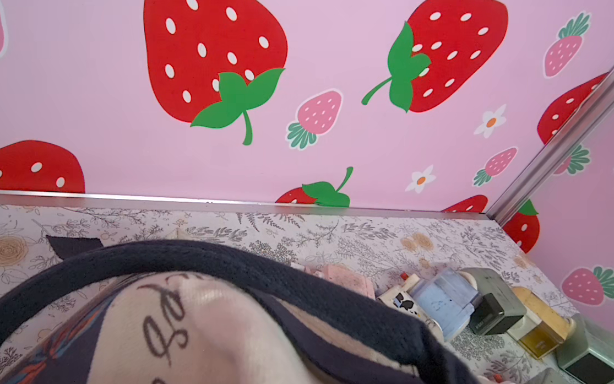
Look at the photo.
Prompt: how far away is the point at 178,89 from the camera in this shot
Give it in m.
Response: 0.418 m

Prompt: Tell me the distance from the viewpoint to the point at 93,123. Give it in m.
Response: 0.405 m

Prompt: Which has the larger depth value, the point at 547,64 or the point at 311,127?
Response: the point at 547,64

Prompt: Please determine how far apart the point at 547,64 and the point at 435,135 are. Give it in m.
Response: 0.192 m

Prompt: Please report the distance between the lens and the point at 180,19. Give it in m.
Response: 0.374 m

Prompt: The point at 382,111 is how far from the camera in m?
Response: 0.556 m

